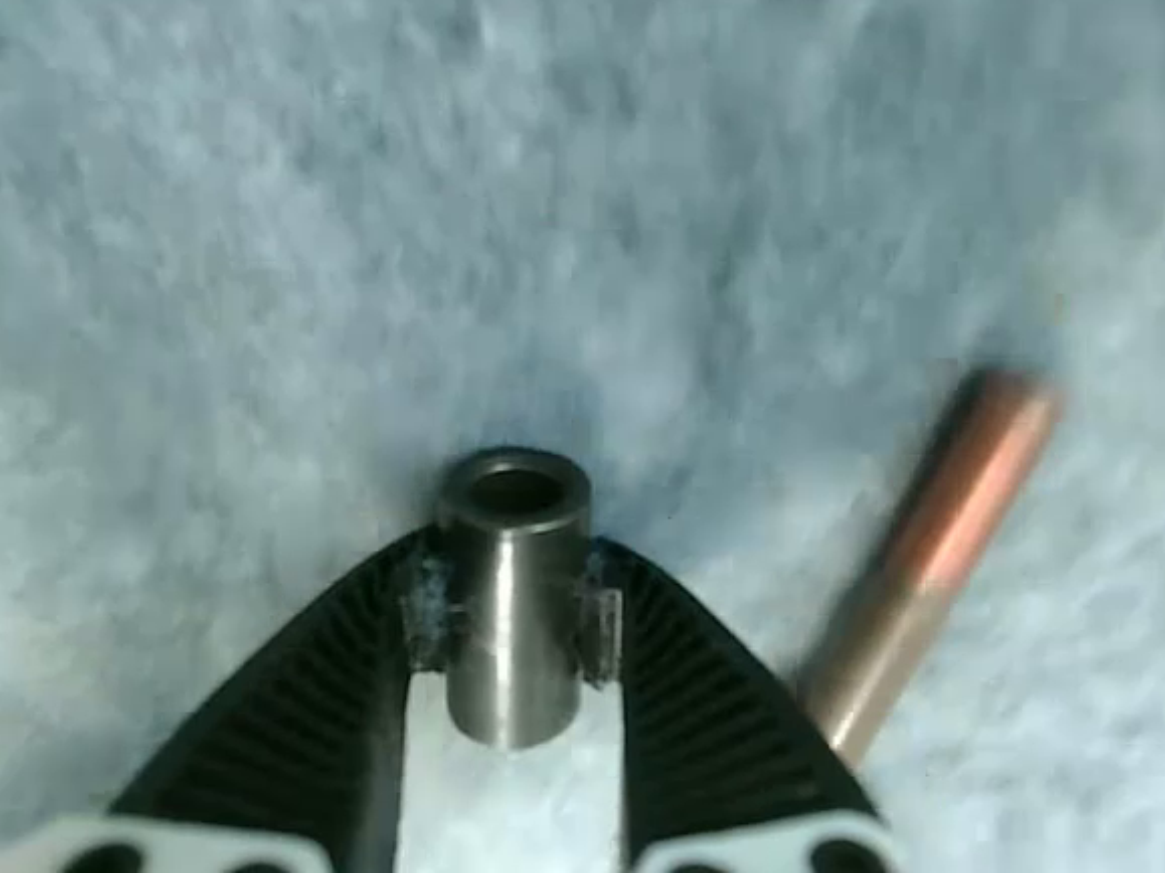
A straight line from the sleeve near (516, 612) to the bolt near (926, 556) would be 6 cm long.
In this image, the depth of the bolt is roughly 13 cm.
The object referred to as the sleeve is roughly 4 cm long.
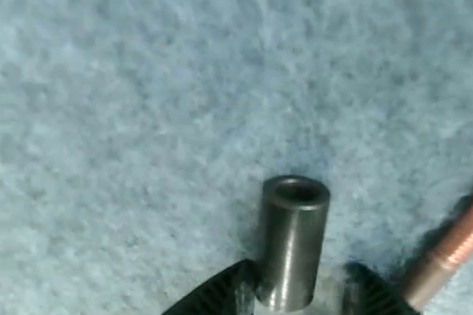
In this image, the depth of the sleeve is roughly 10 cm.
